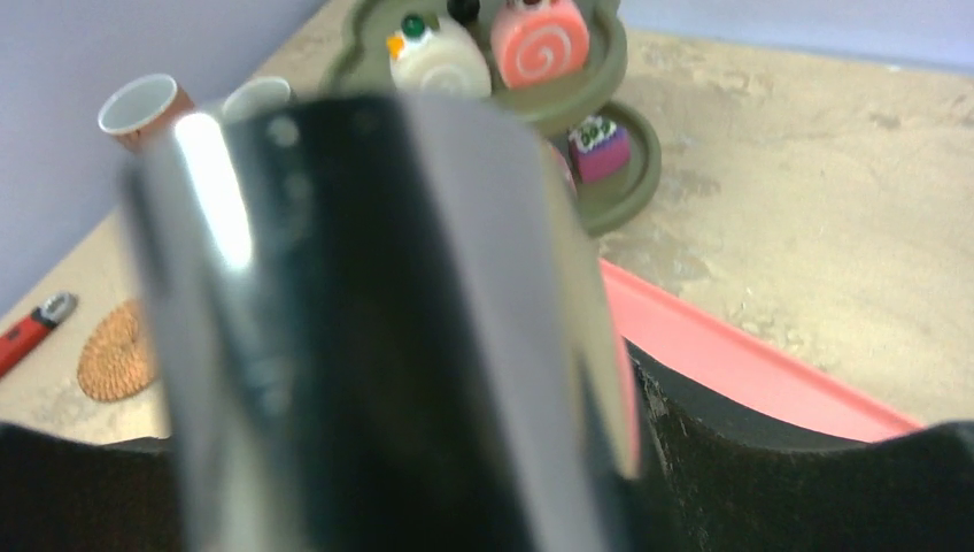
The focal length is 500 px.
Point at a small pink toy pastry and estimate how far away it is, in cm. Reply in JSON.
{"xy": [539, 31], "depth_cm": 29.3}
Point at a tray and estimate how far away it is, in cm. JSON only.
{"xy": [728, 361], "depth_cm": 33.6}
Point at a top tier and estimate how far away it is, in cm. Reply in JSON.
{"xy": [553, 104], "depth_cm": 30.2}
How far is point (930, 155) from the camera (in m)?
0.387
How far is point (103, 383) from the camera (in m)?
0.440
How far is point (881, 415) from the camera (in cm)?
30.1
